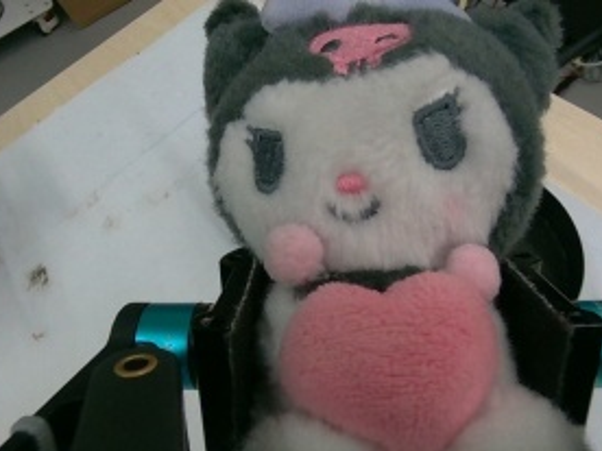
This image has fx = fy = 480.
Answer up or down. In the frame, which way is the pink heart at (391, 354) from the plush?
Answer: Down.
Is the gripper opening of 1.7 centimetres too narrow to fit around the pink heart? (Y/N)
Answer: Y.
